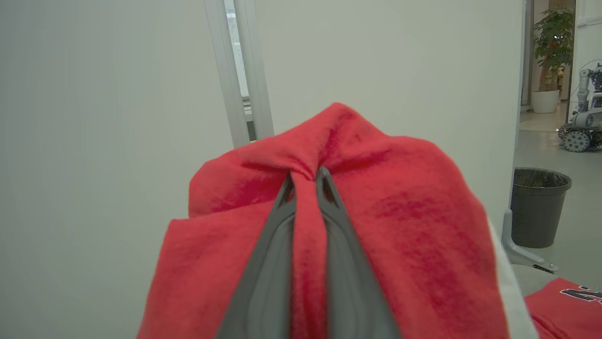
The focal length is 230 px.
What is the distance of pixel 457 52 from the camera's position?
67.2 centimetres

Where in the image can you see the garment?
(385, 221)

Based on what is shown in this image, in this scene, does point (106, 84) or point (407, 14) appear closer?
point (106, 84)

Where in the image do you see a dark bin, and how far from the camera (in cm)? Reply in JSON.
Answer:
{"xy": [539, 207], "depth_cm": 97.6}

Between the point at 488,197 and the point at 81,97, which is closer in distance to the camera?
the point at 81,97

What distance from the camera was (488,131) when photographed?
79.4 centimetres

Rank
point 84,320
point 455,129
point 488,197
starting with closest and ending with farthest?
point 84,320 → point 455,129 → point 488,197

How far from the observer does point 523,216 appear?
3.223 ft

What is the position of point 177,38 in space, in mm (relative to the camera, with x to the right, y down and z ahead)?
(-220, -224, 403)

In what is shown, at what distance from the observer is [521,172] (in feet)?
3.847

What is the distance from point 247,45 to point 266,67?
5.3 cm

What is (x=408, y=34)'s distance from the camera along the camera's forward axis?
596mm

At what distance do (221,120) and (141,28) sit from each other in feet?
0.654

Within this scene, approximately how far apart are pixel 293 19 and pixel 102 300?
657 millimetres

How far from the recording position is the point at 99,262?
15.35 inches

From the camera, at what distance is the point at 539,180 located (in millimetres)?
1198

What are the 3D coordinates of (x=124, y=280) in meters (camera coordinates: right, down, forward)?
(-0.324, 0.214, 0.410)

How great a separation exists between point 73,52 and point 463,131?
0.975 m

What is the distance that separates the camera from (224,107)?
1.482 feet
